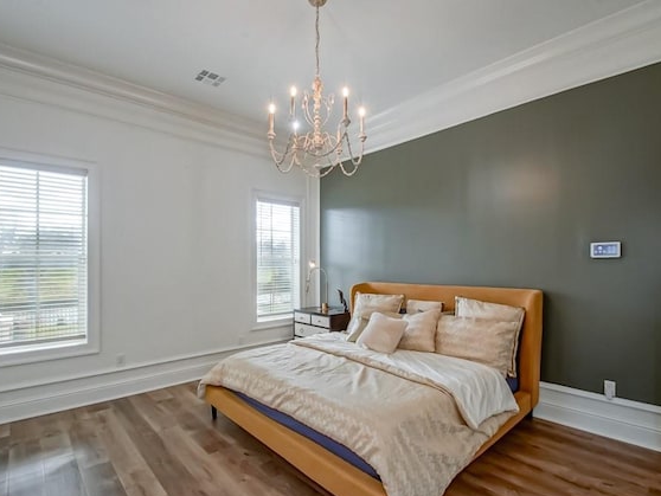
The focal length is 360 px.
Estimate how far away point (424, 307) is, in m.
3.711
